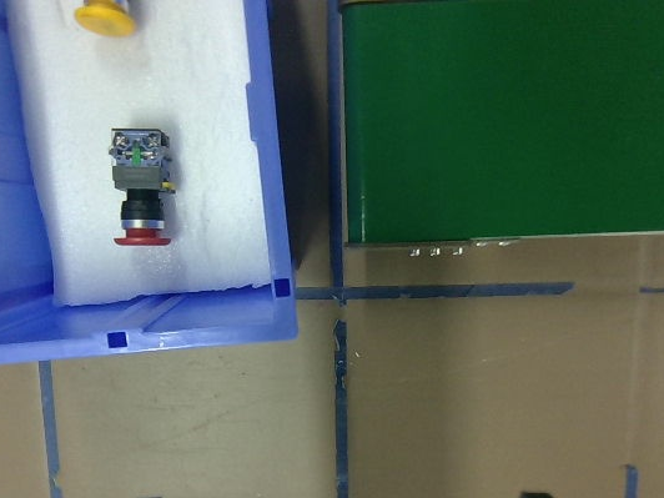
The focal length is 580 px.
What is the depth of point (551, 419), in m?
0.479
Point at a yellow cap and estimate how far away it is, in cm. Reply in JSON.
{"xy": [92, 19], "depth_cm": 37.8}
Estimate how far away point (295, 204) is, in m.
0.453
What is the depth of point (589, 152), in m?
0.373
